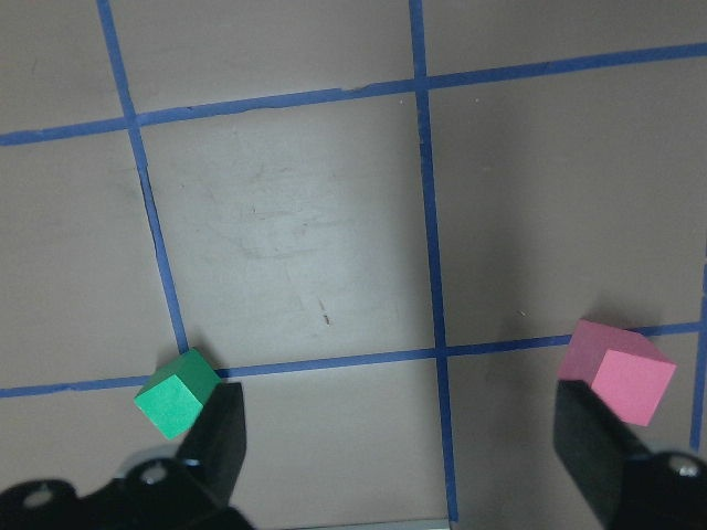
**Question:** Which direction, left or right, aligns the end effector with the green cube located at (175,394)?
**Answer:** left

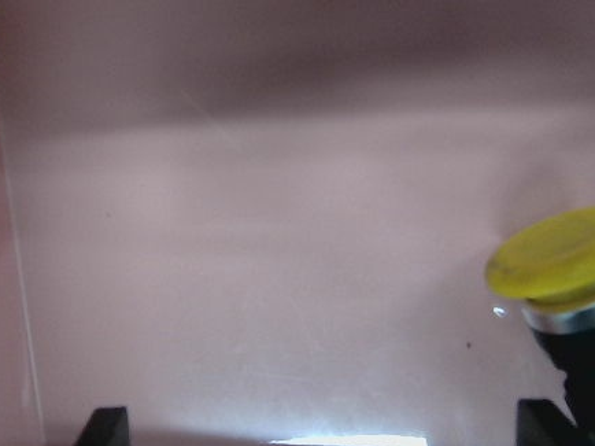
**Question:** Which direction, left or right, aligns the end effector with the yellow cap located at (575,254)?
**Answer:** right

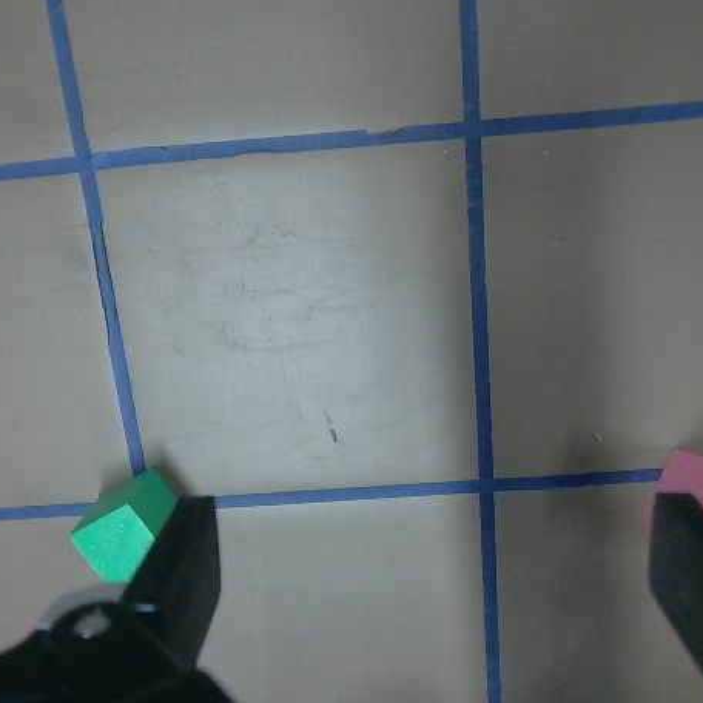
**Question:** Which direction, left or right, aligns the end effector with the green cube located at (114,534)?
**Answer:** left

